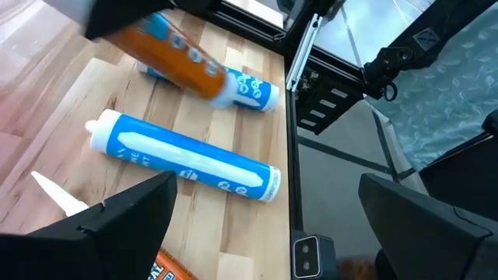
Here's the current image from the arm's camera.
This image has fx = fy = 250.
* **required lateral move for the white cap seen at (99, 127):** left
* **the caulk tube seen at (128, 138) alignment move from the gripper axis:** 14.0 cm to the left / 3.2 cm down
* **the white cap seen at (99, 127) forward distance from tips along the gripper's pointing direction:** 15.7 cm
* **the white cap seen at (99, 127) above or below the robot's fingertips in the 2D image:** above
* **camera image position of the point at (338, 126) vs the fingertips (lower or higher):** higher
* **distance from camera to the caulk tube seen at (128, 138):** 26.5 cm
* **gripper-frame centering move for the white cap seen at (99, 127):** 17.1 cm to the left / 2.1 cm down
